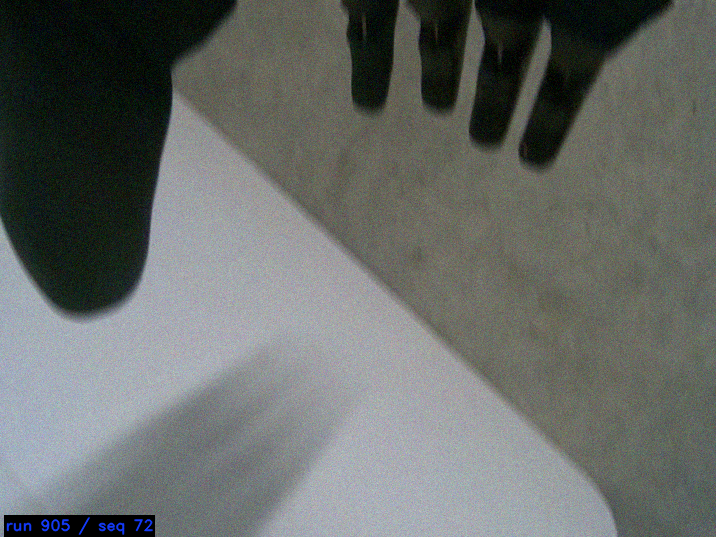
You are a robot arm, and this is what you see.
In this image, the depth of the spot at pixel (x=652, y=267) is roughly fifty-seven centimetres.
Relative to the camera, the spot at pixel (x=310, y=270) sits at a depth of sixty-three centimetres.
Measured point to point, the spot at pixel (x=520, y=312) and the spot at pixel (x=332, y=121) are forty-one centimetres apart.
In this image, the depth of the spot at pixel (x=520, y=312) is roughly sixty-five centimetres.
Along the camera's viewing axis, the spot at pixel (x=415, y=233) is sixty-eight centimetres out.
